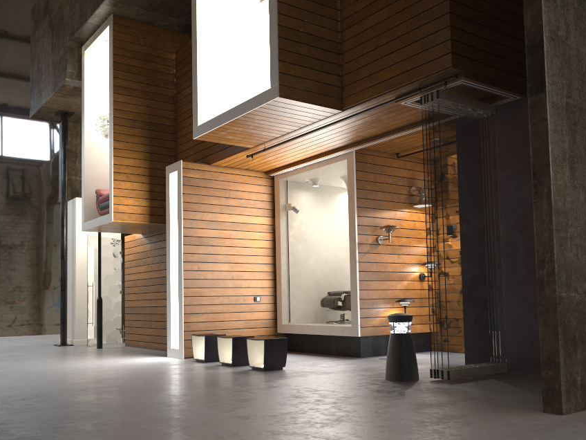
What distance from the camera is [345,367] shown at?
25.2 ft

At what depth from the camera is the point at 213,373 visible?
7.17 m

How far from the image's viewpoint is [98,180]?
11488 mm

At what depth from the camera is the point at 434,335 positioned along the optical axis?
20.6 ft

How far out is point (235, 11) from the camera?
8864 mm

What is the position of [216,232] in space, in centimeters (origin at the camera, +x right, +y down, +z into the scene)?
(-123, 21, 984)

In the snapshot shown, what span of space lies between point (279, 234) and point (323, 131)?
2.72 m

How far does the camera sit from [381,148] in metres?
9.13

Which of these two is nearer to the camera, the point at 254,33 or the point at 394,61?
the point at 394,61

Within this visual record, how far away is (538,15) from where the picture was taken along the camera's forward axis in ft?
15.4

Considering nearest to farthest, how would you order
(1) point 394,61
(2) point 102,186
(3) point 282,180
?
(1) point 394,61
(3) point 282,180
(2) point 102,186

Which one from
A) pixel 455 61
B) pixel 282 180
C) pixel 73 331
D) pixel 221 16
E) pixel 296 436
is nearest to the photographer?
pixel 296 436

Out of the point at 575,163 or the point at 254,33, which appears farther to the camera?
the point at 254,33

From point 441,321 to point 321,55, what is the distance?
3.32 m

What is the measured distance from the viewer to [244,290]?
1002 cm

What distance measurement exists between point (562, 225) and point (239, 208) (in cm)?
632

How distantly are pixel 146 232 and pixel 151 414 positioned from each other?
7511 millimetres

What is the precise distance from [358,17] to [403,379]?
408 centimetres

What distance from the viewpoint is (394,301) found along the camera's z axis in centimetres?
917

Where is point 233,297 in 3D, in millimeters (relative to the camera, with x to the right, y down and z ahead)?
(-972, 1253, 9873)

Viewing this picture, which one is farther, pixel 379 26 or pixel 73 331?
pixel 73 331

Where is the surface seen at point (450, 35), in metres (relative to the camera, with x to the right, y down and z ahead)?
(1.52, -1.78, 6.11)

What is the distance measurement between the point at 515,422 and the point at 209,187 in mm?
6744
